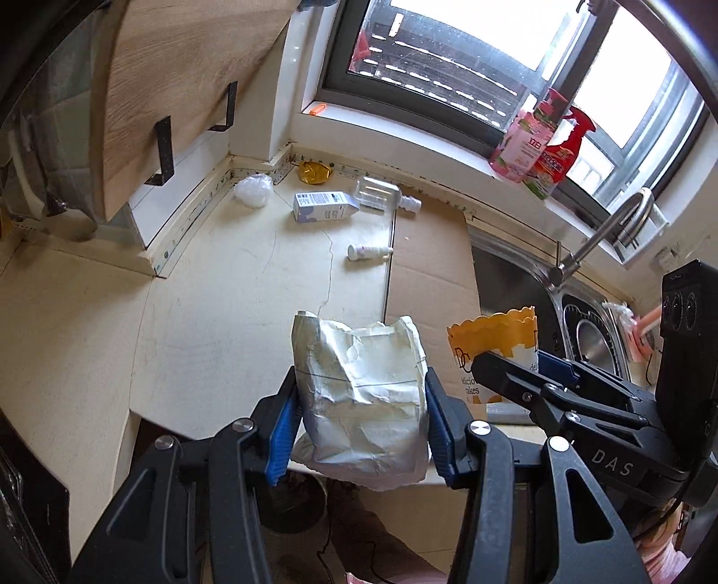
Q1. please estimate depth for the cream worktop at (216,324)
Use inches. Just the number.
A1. 12.3

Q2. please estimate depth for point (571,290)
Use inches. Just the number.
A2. 24.0

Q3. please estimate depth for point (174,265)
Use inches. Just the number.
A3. 13.2

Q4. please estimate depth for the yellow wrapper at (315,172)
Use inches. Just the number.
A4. 19.3

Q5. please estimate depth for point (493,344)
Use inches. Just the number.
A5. 5.8

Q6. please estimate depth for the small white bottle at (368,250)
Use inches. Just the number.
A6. 16.3

